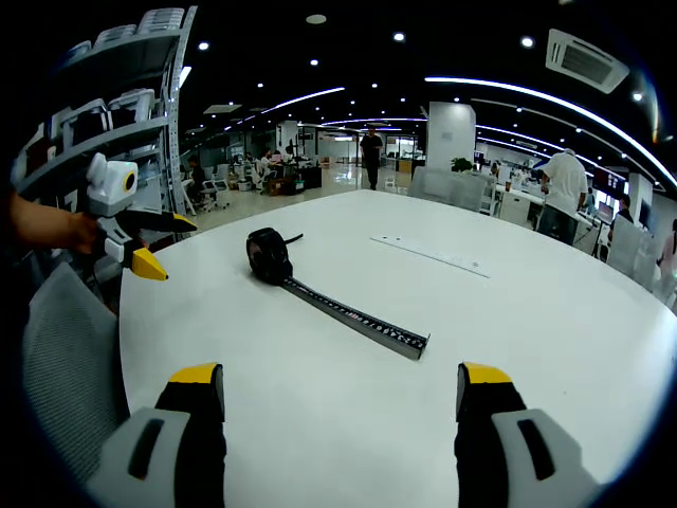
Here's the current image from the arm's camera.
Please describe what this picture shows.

The picture shows measuring tools on a table in a large open-plan office, with gripper fingers in the foreground and people working in the background.

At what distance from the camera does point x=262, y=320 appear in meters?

0.29 m.

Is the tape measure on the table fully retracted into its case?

No, the tape measure is partly extended, with its tape lying on the table.

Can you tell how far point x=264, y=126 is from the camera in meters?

5.35 m.

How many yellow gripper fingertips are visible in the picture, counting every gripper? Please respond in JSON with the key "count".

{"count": 4}

